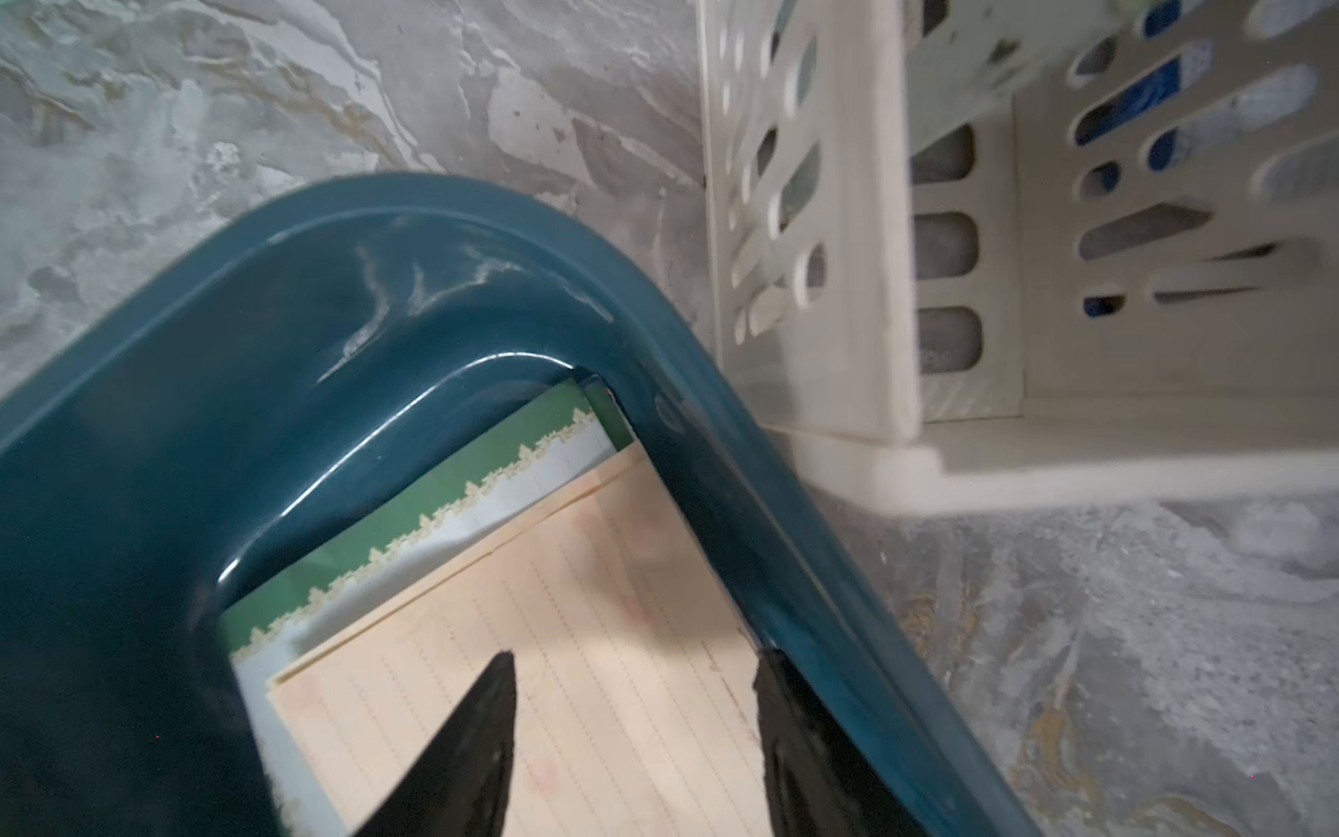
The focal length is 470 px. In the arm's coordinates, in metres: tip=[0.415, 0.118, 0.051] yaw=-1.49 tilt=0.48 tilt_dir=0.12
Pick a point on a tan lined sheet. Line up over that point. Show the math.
Tan lined sheet: at (588, 588)
Going straight down, the gripper lands at: (647, 631)
Offset right in the picture ≈ -0.015 m
Offset up in the picture ≈ 0.009 m
Picture right, in the arm's axes = (cos(yaw), sin(yaw)) = (cos(-1.49), sin(-1.49)) = (0.081, -0.997)
Picture up, in the arm's axes = (-sin(yaw), cos(yaw)) = (0.997, 0.081)
Move = offset right · picture right + offset up · picture up = -0.015 · (0.081, -0.997) + 0.009 · (0.997, 0.081) = (0.008, 0.016) m
New position = tip + move = (0.415, 0.118) + (0.008, 0.016) = (0.423, 0.134) m
Length of the move = √(0.008² + 0.016²) = 0.018 m
Lined up already (within 0.02 m)? 0.018 < 0.02, so yes
